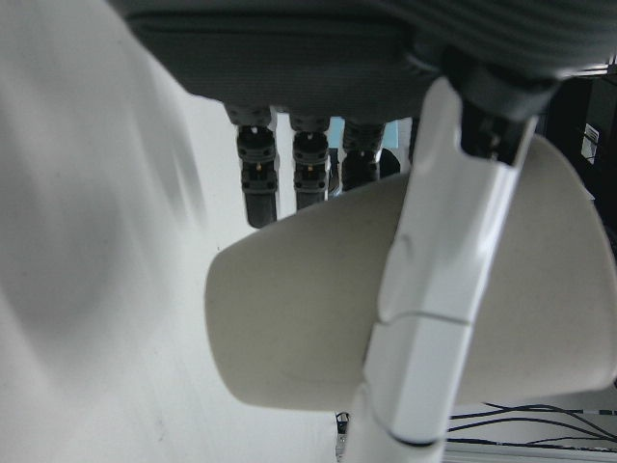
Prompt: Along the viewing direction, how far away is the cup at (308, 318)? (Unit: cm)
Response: 11.0 cm or so.

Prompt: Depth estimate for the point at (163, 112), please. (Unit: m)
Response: The camera is 0.232 m from the point at (163, 112).

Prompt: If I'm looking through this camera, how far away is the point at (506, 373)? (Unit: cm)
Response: It's roughly 10.2 cm from the lens.

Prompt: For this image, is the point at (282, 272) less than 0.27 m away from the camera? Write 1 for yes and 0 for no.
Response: 1

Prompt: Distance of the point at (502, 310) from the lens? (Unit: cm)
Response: Around 9.7 cm.

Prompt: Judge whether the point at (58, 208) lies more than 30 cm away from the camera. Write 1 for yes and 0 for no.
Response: 0

